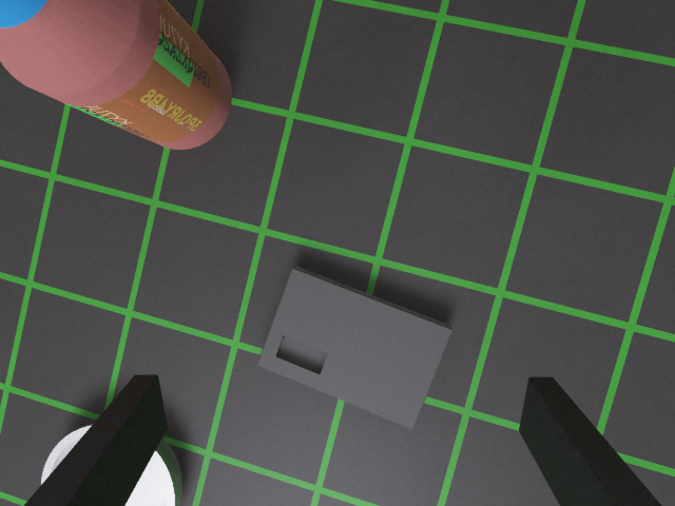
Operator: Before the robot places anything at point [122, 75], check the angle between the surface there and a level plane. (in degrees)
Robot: 90
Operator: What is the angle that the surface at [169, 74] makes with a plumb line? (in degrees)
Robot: 0
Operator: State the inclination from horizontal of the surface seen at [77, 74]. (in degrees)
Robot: 59
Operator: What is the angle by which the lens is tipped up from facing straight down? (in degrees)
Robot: 7
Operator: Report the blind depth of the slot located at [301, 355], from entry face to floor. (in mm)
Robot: 3
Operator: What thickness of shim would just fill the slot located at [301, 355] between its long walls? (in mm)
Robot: 10
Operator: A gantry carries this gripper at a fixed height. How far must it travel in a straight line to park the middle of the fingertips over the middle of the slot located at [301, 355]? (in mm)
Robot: 27
